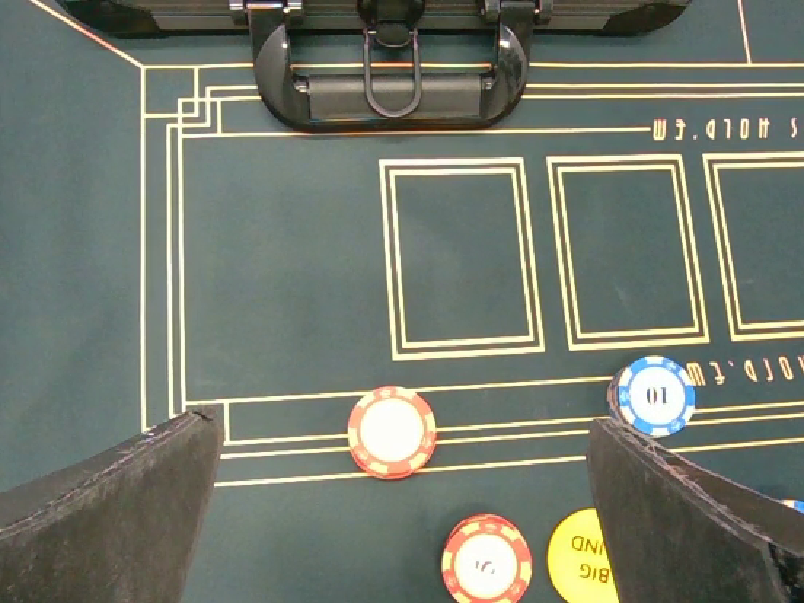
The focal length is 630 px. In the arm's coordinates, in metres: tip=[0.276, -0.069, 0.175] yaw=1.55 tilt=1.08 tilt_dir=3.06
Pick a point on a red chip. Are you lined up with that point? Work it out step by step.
Red chip: pixel (393, 431)
Where the gripper would land if it went straight down: (378, 452)
Gap right in the image ~ 0.006 m
Gap up in the image ~ 0.009 m
Image right, in the arm's axes = (cos(yaw), sin(yaw)) = (cos(1.55), sin(1.55)) = (0.021, 1.000)
Image up, in the arm's axes = (-sin(yaw), cos(yaw)) = (-1.000, 0.021)
Move = gap right * image right + gap up * image up = 0.006 * (0.021, 1.000) + 0.009 * (-1.000, 0.021) = (-0.009, 0.006) m
New position = tip + move = (0.276, -0.069) + (-0.009, 0.006) = (0.267, -0.063) m
Length of the move = sqrt((-0.009)**2 + 0.006**2) = 0.011 m
Lined up (within 0.02 m)? 0.011 < 0.02, so yes
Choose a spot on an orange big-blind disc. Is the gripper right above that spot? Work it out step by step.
Orange big-blind disc: pixel (576, 561)
Where the gripper would land if it went straight down: (378, 452)
Gap right in the image ~ 0.098 m
Gap up in the image ~ -0.050 m
Image right, in the arm's axes = (cos(yaw), sin(yaw)) = (cos(1.55), sin(1.55)) = (0.021, 1.000)
Image up, in the arm's axes = (-sin(yaw), cos(yaw)) = (-1.000, 0.021)
Move = gap right * image right + gap up * image up = 0.098 * (0.021, 1.000) + (-0.050) * (-1.000, 0.021) = (0.052, 0.097) m
New position = tip + move = (0.276, -0.069) + (0.052, 0.097) = (0.328, 0.028) m
Length of the move = sqrt(0.052**2 + 0.097**2) = 0.110 m
Lined up (within 0.02 m)? 0.110 >= 0.02, so no
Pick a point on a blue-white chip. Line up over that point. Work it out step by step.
Blue-white chip: pixel (654, 395)
Where the gripper would land if it went straight down: (378, 452)
Gap right in the image ~ 0.136 m
Gap up in the image ~ 0.030 m
Image right, in the arm's axes = (cos(yaw), sin(yaw)) = (cos(1.55), sin(1.55)) = (0.021, 1.000)
Image up, in the arm's axes = (-sin(yaw), cos(yaw)) = (-1.000, 0.021)
Move = gap right * image right + gap up * image up = 0.136 * (0.021, 1.000) + 0.030 * (-1.000, 0.021) = (-0.027, 0.137) m
New position = tip + move = (0.276, -0.069) + (-0.027, 0.137) = (0.249, 0.068) m
Length of the move = sqrt((-0.027)**2 + 0.137**2) = 0.140 m
Lined up before moving (within 0.02 m)? 0.140 >= 0.02, so no
